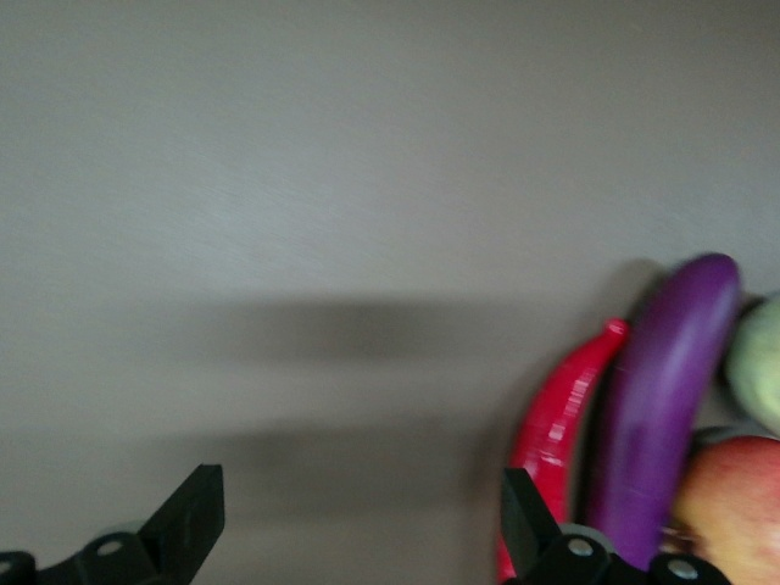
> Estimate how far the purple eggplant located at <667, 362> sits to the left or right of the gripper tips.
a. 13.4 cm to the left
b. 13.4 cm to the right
b
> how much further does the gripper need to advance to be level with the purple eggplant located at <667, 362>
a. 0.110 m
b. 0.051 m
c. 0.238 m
b
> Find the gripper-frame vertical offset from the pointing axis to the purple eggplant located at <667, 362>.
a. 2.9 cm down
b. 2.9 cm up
b
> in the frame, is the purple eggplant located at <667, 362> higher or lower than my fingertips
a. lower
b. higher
b
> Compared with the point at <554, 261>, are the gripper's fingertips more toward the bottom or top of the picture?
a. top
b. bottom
b
